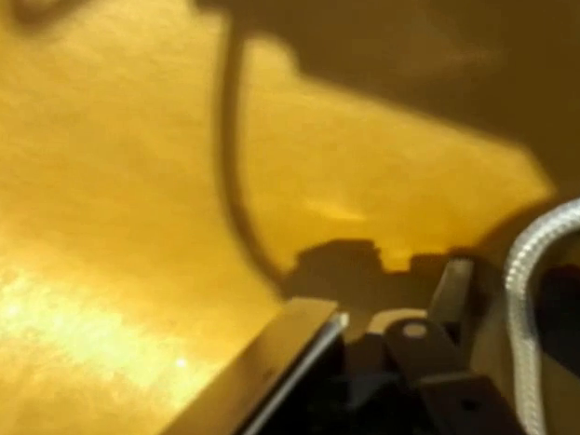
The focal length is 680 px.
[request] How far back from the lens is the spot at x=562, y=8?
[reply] approx. 13.2 cm
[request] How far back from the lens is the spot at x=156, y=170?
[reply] approx. 16.6 cm
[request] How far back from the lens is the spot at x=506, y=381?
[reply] approx. 15.7 cm
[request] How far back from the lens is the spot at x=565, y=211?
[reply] approx. 14.1 cm
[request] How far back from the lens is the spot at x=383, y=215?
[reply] approx. 15.5 cm
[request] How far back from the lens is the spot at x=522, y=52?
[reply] approx. 13.7 cm
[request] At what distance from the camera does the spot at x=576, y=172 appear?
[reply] approx. 14.0 cm
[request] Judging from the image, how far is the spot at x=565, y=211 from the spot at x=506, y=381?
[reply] approx. 4.4 cm
